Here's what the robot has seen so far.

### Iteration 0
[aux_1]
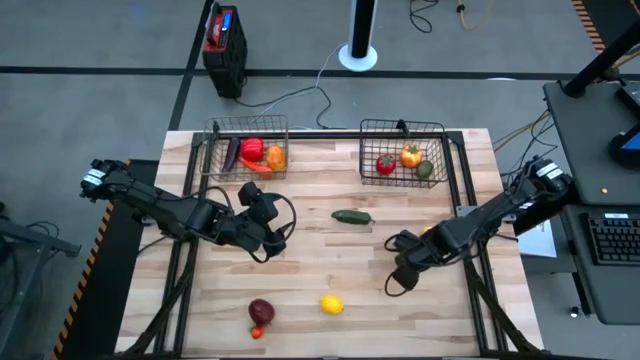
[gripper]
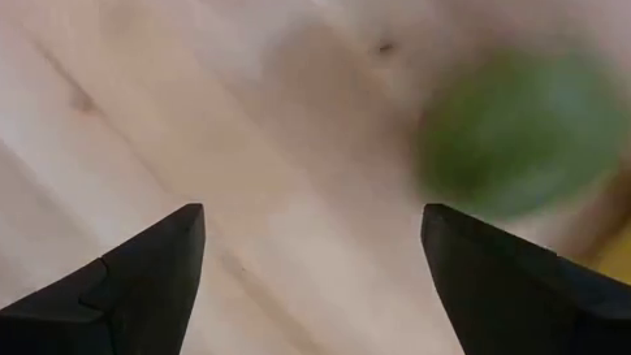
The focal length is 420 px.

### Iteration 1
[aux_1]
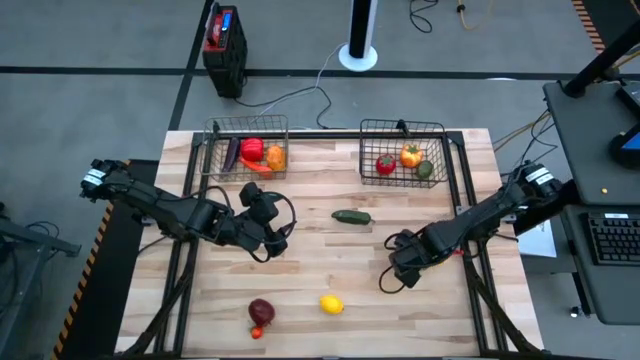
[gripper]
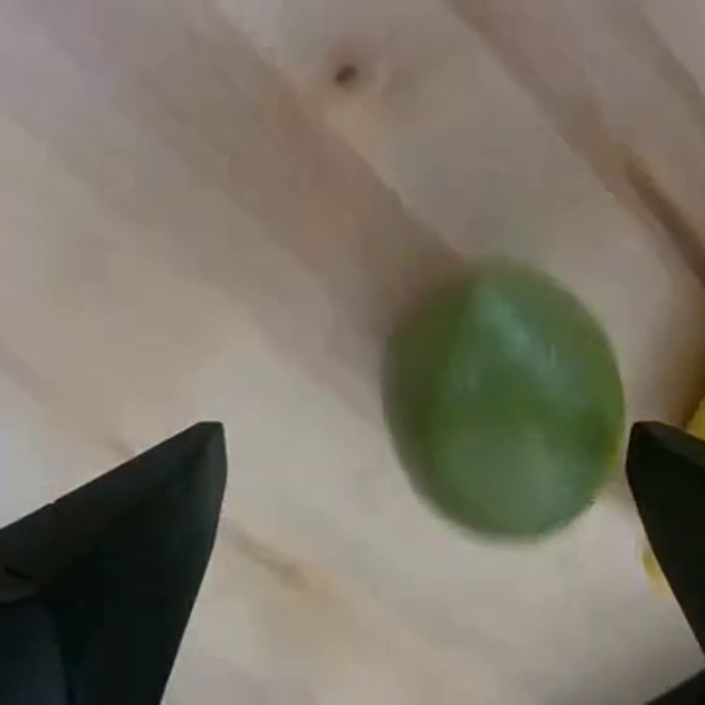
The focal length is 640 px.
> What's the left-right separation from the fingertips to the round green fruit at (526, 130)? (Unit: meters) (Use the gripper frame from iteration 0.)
0.072 meters right
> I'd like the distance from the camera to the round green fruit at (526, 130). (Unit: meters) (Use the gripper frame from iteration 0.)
0.144 meters
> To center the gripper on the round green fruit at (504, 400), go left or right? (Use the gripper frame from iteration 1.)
right
